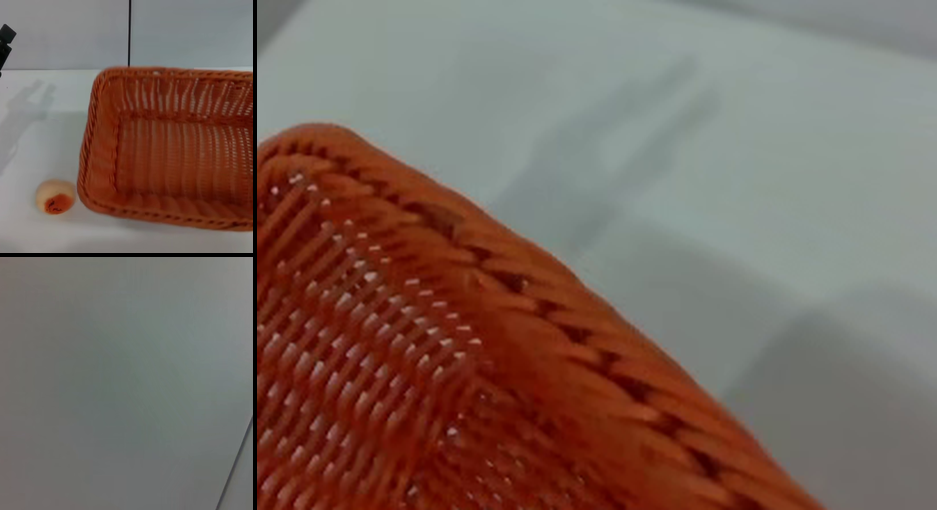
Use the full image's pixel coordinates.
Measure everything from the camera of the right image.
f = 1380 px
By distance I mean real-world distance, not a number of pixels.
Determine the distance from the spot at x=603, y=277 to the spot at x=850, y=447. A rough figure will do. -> 6 inches
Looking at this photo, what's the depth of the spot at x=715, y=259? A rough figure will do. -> 20 inches
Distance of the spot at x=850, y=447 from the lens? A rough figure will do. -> 17 inches
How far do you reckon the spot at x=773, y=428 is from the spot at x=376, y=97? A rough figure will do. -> 14 inches
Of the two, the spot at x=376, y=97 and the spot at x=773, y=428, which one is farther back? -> the spot at x=376, y=97
